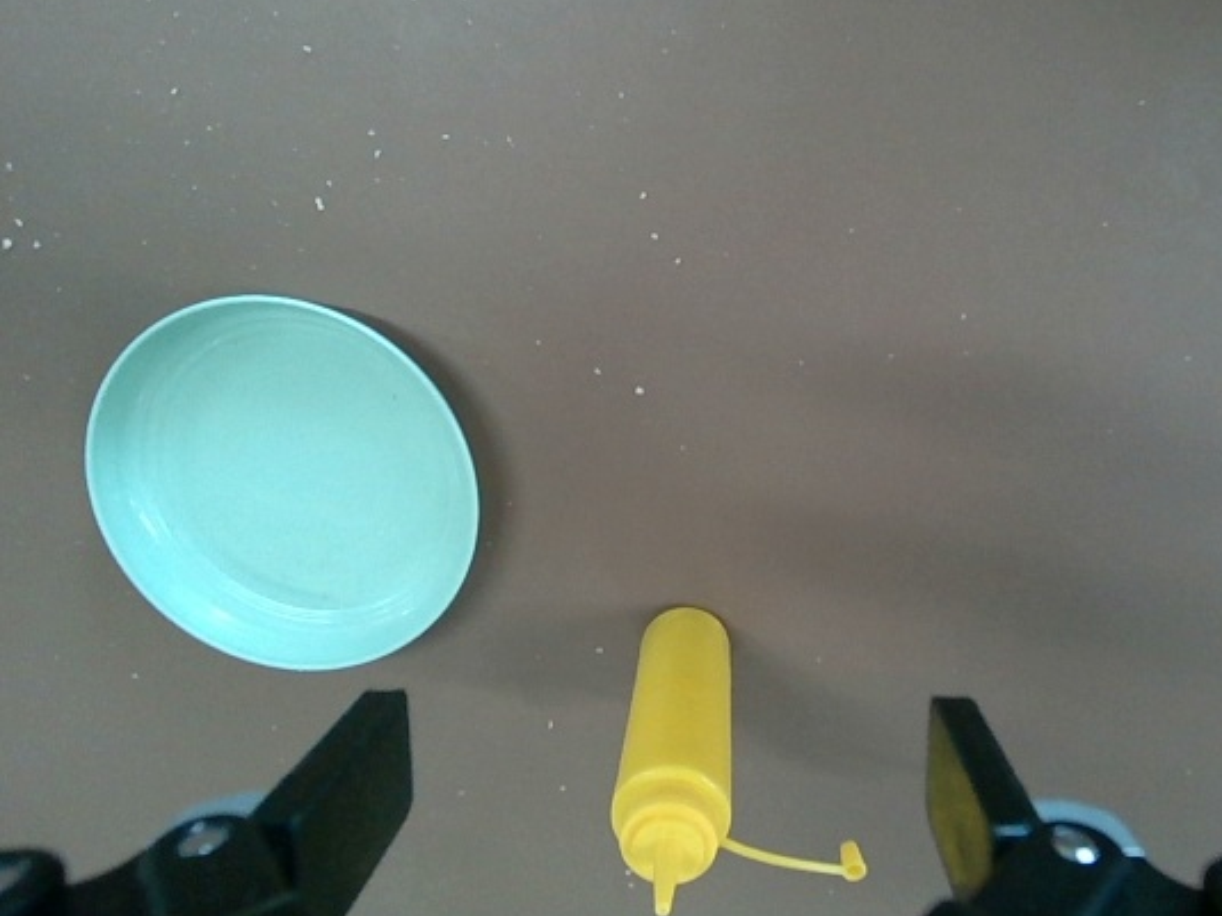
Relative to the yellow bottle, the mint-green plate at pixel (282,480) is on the left in the image.
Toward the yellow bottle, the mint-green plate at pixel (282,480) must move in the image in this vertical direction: down.
